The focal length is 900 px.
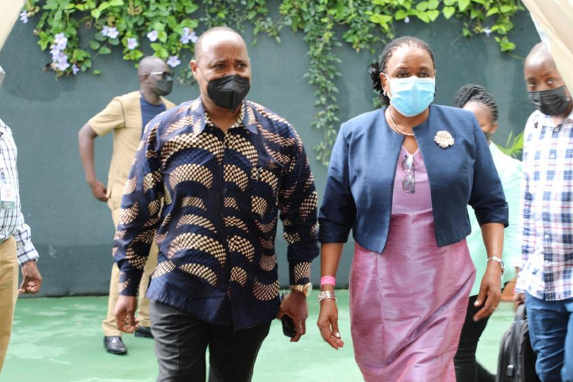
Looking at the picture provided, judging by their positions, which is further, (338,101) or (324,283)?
(338,101)

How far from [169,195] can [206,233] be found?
0.84ft

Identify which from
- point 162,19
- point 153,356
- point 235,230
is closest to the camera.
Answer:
point 235,230

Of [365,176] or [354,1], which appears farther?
[354,1]

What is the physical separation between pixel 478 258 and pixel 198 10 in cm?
503

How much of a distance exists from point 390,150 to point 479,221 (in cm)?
57

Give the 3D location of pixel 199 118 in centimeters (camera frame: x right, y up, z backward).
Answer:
(-38, 32, -398)

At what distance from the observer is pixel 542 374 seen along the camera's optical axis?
410 cm

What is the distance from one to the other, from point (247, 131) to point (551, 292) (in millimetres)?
1526

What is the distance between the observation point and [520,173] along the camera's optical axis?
200 inches

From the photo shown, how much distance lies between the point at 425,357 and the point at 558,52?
1434 mm

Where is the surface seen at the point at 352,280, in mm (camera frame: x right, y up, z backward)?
(304, -410, -4152)

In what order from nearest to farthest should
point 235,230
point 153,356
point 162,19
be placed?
point 235,230 → point 153,356 → point 162,19

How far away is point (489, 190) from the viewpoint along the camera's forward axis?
415cm

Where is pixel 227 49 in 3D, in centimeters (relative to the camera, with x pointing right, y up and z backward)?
(-26, 62, -397)

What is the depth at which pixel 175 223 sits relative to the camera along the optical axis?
12.9 feet

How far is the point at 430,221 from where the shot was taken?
393 centimetres

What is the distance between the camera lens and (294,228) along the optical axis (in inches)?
166

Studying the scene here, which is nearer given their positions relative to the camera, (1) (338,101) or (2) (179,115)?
(2) (179,115)

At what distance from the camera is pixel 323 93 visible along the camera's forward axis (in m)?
9.07

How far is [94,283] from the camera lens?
29.5 ft

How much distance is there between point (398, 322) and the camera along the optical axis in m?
3.98

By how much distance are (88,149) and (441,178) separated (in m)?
4.06
